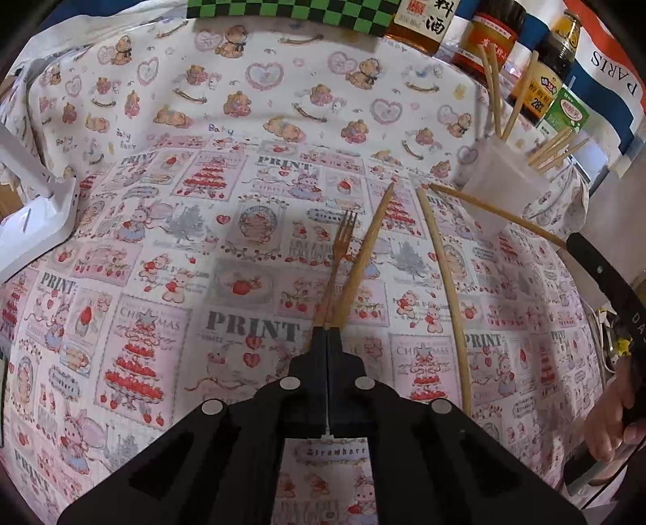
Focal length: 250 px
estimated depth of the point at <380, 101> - 21 cm
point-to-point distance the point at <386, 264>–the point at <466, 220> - 15 cm
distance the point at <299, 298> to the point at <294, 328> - 2 cm
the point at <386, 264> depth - 18 cm
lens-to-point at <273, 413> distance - 6 cm
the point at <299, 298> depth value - 15 cm
